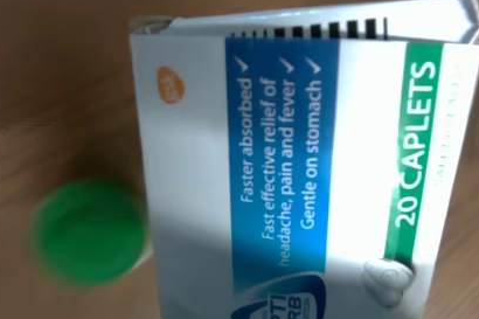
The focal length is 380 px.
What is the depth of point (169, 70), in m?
0.06
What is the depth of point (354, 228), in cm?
6.0
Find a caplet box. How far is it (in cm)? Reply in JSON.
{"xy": [294, 187], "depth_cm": 5.9}
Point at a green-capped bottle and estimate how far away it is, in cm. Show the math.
Pixel: (84, 230)
Edges: (89, 180), (89, 285)
Size in pixels = 285 - 180 = 105 px
Real size: about 6.6 cm
Depth = focal length * real size / size in pixels = 380 * 6.6 / 105 = 23.9 cm
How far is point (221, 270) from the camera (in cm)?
6.4
